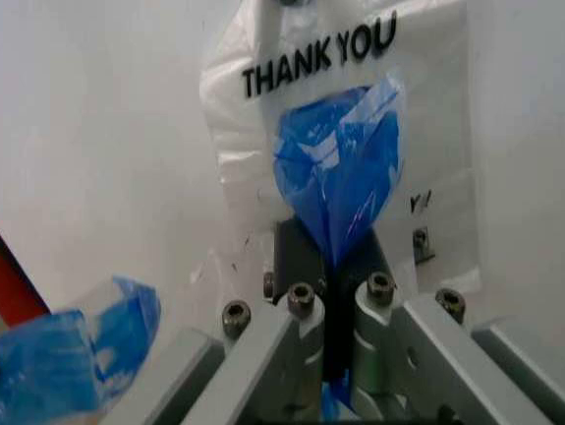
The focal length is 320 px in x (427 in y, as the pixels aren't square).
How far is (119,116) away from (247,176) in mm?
220

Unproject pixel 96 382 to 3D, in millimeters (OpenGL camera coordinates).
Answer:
(-114, -78, -194)

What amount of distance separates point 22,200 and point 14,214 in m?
0.053

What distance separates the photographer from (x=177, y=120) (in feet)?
1.465

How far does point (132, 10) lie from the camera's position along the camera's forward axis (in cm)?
39.9

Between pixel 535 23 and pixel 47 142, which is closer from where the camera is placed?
pixel 535 23

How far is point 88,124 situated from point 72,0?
13.7cm

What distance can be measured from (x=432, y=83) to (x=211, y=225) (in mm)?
344

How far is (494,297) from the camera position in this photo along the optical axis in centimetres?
41.6

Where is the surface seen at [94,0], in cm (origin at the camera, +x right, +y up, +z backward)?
(-24.5, 20.7, -40.8)

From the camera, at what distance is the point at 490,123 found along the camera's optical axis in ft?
1.102

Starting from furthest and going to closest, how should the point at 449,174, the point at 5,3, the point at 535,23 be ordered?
the point at 5,3
the point at 449,174
the point at 535,23

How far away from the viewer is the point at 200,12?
1.232 feet

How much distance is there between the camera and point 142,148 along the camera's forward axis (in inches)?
19.08

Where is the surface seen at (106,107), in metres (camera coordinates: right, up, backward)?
(-0.265, 0.118, -0.474)

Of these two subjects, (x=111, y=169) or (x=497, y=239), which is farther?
(x=111, y=169)

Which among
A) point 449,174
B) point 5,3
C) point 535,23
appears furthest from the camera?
point 5,3

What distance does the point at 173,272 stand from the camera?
1.910ft

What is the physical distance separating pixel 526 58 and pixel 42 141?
69.6 centimetres

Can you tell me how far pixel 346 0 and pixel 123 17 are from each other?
286 mm

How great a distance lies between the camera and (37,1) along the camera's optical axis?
1.419 feet

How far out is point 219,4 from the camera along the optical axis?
36.5cm
